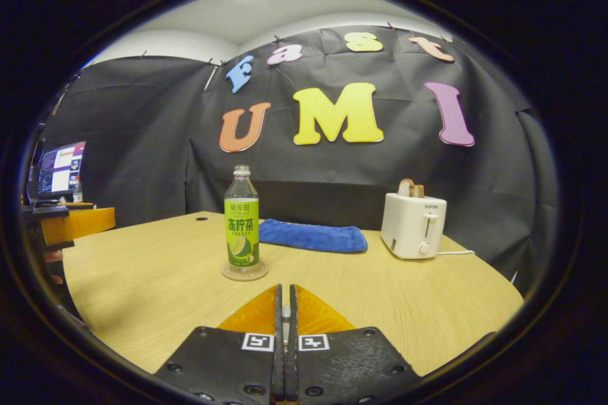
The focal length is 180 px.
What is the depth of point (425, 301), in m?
0.179
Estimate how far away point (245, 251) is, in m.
0.289
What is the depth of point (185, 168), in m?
0.992
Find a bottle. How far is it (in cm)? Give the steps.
Location: (240, 196)
Opposite edges: (225, 219), (258, 219)
Apparent size = 258 - 225 = 33 px
Physical size ≈ 5.4 cm
Distance = focal length · physical size / apparent size = 180 · 5.4 / 33 = 29.5 cm
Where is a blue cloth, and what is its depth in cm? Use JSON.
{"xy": [321, 238], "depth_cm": 49.4}
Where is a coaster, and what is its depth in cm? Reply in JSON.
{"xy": [235, 276], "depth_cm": 28.3}
